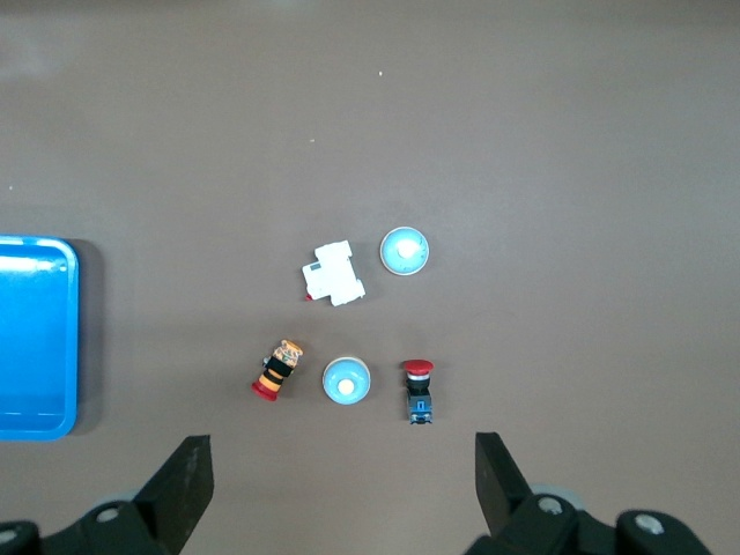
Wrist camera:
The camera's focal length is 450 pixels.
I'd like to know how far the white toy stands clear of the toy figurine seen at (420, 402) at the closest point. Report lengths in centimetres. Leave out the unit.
11
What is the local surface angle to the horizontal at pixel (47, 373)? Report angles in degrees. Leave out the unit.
1
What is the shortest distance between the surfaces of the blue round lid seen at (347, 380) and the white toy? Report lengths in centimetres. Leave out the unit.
7
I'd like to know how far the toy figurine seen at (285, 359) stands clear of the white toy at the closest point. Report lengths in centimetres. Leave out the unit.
6
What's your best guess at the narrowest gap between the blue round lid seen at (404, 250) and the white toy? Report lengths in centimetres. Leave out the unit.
4
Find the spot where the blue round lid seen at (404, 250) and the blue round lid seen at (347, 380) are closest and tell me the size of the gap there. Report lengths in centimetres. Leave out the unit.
12
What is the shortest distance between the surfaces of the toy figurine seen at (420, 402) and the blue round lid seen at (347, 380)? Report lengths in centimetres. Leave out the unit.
4
